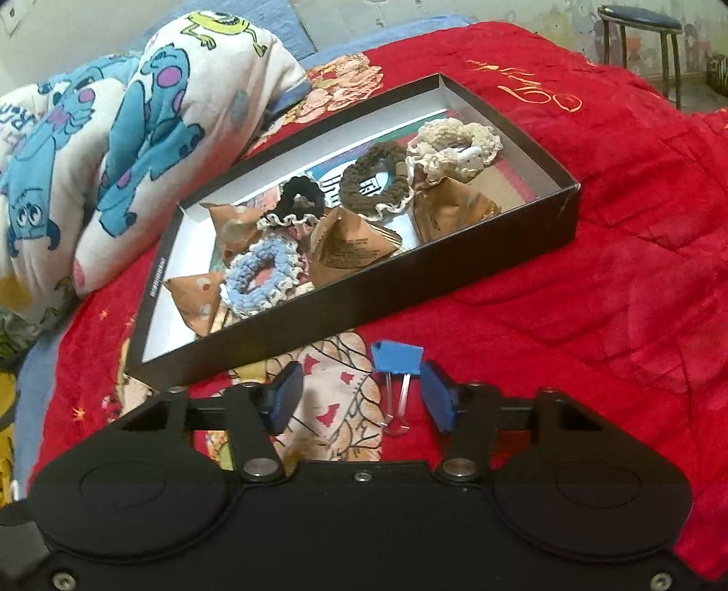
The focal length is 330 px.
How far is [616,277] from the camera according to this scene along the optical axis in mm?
137

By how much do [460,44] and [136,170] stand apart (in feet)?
1.66

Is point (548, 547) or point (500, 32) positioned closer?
point (548, 547)

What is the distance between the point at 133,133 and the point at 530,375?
46.3 centimetres

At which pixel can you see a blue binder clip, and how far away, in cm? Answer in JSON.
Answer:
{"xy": [395, 359], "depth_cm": 15.9}

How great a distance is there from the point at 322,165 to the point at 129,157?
0.873 feet

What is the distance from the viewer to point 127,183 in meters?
0.34

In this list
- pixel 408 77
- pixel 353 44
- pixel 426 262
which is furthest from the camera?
pixel 353 44

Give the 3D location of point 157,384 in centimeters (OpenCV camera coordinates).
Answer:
(-15.3, 7.4, 21.2)

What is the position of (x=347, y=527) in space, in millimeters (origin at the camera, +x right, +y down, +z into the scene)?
(-2, 37, 42)

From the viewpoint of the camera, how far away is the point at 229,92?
356 millimetres

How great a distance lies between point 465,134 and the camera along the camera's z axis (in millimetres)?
224

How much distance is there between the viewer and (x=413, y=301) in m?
0.18

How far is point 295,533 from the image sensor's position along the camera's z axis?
0.131ft

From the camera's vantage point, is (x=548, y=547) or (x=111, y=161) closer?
(x=548, y=547)

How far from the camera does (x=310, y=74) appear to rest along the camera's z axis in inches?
21.96

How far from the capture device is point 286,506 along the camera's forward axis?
46 millimetres

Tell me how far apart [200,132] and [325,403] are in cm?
34.6
